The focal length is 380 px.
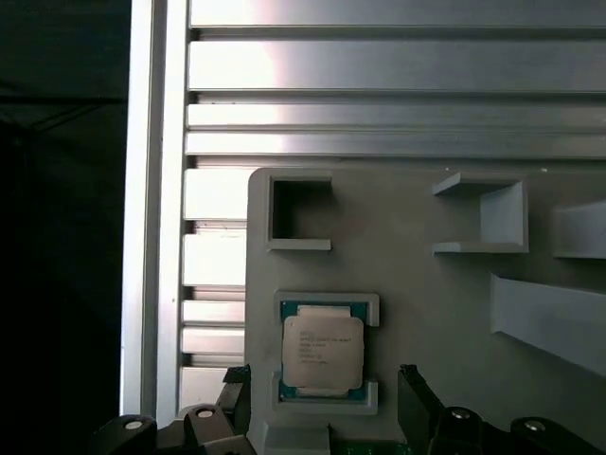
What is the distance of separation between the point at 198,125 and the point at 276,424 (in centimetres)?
18.2

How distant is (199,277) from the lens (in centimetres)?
22.6

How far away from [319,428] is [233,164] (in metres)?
0.162

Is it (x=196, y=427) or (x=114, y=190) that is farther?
(x=114, y=190)

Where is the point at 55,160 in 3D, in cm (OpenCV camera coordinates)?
(-72.1, -20.7, 109.2)

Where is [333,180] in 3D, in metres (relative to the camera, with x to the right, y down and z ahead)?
(0.019, -0.030, 0.220)

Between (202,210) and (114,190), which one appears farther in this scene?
(114,190)

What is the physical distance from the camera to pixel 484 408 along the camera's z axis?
0.212 meters

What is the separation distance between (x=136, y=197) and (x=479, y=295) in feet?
0.690

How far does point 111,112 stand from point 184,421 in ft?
3.899

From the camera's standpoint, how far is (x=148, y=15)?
0.759 feet

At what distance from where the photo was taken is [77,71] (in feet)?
3.621

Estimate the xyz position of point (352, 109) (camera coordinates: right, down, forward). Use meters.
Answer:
(0.031, -0.074, 0.228)

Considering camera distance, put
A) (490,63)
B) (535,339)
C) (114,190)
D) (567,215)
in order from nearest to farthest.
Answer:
(535,339) → (567,215) → (490,63) → (114,190)

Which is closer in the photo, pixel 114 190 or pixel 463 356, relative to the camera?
pixel 463 356

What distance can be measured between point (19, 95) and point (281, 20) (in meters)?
1.234

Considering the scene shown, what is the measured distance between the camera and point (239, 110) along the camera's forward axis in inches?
9.04

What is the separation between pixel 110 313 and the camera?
1.077 m

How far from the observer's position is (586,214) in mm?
190

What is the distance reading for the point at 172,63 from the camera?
0.231m

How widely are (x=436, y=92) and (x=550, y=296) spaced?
13.1cm

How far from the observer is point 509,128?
0.734ft

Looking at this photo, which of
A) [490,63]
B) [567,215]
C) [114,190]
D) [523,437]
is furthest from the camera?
[114,190]
